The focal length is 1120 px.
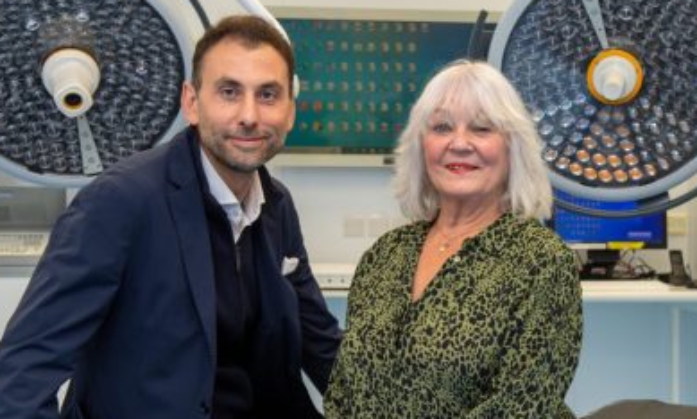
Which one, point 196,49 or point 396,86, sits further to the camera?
point 396,86

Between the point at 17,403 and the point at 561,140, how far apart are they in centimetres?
94

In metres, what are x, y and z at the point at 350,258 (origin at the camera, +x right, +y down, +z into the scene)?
(0.01, 0.18, 4.20)

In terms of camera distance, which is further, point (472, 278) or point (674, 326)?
point (674, 326)

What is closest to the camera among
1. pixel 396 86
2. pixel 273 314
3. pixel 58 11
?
pixel 58 11

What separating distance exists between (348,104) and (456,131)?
85.6 inches

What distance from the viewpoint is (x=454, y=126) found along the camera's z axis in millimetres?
1844

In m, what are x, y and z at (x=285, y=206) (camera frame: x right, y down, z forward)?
(-0.13, -0.01, 2.26)

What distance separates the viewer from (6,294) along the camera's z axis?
367cm

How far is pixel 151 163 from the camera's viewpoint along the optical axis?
195 cm

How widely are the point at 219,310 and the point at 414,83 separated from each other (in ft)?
6.87

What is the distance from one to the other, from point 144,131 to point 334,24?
7.27ft

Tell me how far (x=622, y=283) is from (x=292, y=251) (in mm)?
1909

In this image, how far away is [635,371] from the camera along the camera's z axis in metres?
4.28

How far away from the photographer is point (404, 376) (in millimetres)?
1730

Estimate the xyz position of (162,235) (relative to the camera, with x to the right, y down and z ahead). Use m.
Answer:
(-0.32, 0.04, 1.93)

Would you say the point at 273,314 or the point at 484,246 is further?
the point at 273,314

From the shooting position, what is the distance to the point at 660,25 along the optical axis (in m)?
1.66

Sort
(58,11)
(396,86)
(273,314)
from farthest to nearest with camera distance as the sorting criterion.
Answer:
(396,86) → (273,314) → (58,11)

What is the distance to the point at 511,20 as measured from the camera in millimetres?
1669

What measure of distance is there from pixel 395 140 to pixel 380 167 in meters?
0.17

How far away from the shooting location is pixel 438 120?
186 cm

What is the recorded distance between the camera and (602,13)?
1.66 metres
